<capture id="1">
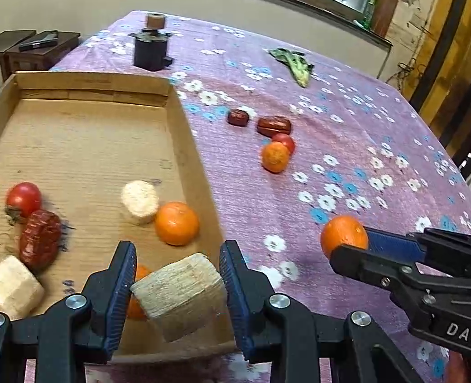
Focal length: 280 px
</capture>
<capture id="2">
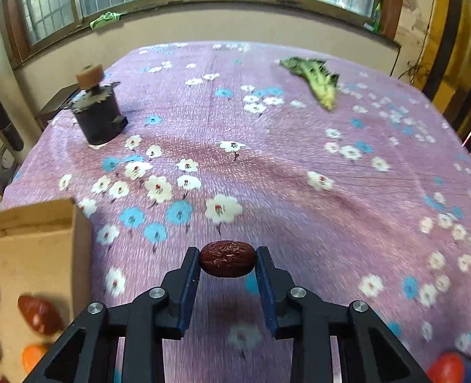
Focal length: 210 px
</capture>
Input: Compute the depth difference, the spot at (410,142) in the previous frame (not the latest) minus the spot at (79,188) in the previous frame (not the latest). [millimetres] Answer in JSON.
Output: {"value_mm": 330}
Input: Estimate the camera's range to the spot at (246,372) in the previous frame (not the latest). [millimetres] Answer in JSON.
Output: {"value_mm": 162}
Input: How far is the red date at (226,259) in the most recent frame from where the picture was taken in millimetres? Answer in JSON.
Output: {"value_mm": 109}
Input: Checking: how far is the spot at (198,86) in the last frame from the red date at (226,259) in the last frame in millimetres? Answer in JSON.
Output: {"value_mm": 268}
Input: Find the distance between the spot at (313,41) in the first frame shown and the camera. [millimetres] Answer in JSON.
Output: {"value_mm": 1303}
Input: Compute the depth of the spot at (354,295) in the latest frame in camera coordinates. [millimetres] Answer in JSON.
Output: {"value_mm": 124}
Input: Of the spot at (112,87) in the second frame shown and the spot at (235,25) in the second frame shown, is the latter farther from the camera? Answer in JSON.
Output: {"value": true}
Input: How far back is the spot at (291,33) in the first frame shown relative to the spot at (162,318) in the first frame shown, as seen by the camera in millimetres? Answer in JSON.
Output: {"value_mm": 1183}
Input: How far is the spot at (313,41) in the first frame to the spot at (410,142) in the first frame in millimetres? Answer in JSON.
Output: {"value_mm": 1023}
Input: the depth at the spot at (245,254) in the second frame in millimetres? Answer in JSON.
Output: {"value_mm": 112}
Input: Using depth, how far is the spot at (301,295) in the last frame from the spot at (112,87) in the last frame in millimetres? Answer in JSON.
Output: {"value_mm": 265}
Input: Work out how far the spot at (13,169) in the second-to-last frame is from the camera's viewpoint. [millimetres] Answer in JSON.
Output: {"value_mm": 191}
